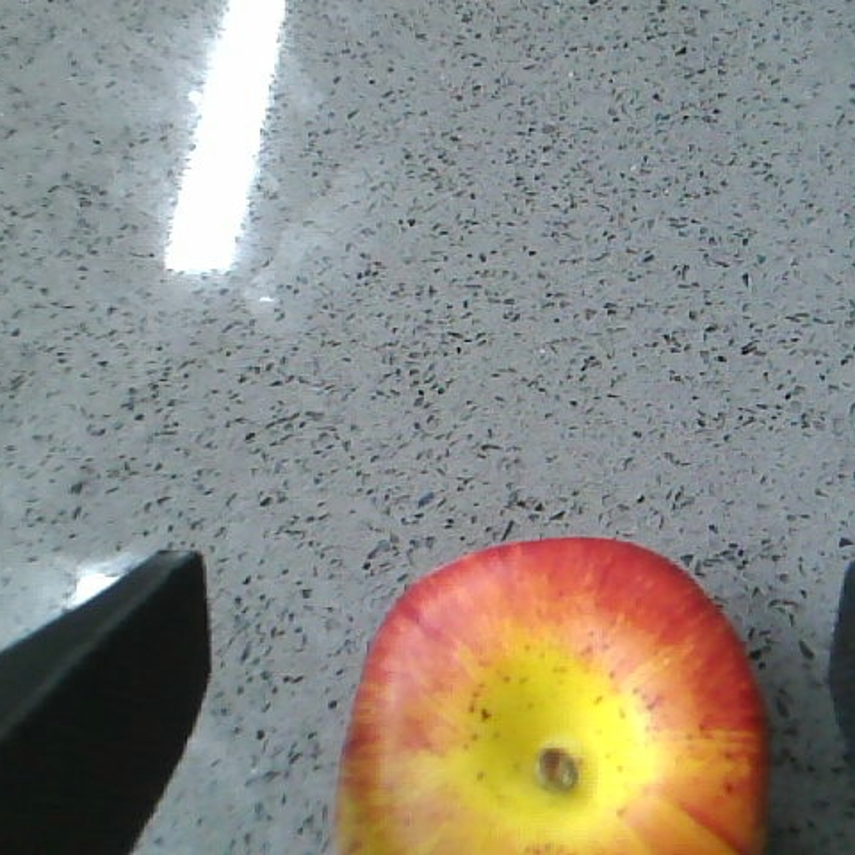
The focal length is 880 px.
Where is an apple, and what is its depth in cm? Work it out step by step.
Location: (556, 702)
Edges: (357, 696), (759, 696)
Size in pixels = 759 - 357 = 402 px
Physical size: about 5.9 cm
Distance from the camera = focal length * physical size / size in pixels = 880 * 5.9 / 402 = 12.9 cm
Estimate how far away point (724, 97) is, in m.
0.266
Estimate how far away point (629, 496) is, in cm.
20.7
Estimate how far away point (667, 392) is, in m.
0.220
